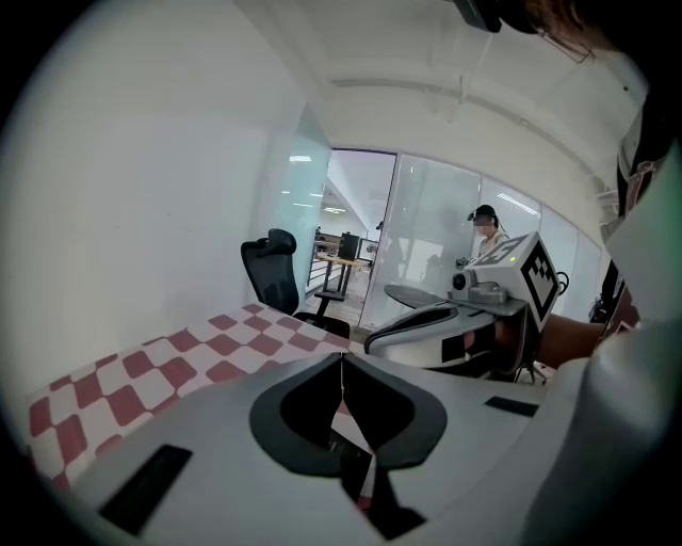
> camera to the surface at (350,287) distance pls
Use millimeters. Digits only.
3390
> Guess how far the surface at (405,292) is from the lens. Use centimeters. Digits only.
155.6
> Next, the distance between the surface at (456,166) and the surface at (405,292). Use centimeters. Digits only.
167.5
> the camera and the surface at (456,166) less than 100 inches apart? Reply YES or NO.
YES.
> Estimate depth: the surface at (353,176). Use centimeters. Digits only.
236.8
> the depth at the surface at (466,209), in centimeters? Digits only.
158.8
